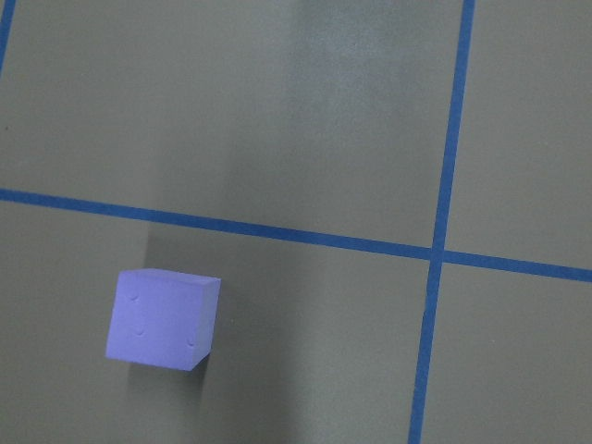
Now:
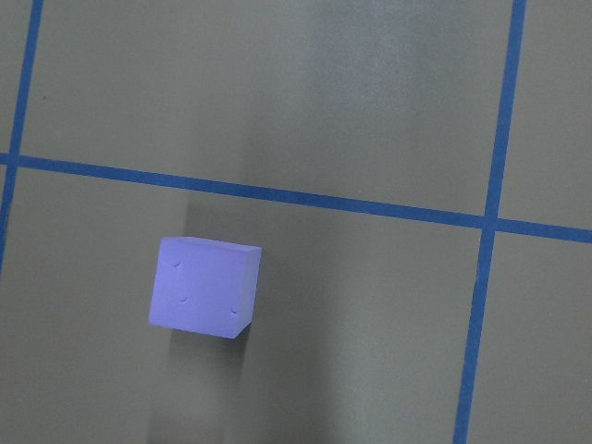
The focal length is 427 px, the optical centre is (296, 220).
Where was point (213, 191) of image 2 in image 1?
[174, 222]
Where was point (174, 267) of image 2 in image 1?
[132, 300]
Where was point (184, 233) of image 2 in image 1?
[144, 265]
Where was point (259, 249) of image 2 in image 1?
[218, 280]
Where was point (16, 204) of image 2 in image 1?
out of view
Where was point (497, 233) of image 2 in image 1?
[443, 264]
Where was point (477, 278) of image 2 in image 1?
[426, 307]
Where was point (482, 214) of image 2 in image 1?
[430, 246]
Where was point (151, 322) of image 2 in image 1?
[107, 355]
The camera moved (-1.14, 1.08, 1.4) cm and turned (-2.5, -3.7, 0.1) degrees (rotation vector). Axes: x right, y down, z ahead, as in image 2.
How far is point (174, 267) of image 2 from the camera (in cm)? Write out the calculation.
Match in image 1: (132, 300)
Lens distortion: small
Without the rotation = (132, 300) rotated by (2.5, 3.7, -0.1) degrees = (164, 280)
Parallax in y = 280 - 267 = 13 px
Pixels from centre = 280 - 220 = 60 px
Depth = (focal length × move down - pixels from centre × move ahead) / parallax = (427 × 1.08 - 60 × 1.4) / 13 = (461.16 - 84) / 13 = 377.16 / 13 = 29.0 cm
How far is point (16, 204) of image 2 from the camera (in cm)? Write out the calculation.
Match in image 1: out of view, so can't triangulate
Estimated depth ≈ 36.8 cm
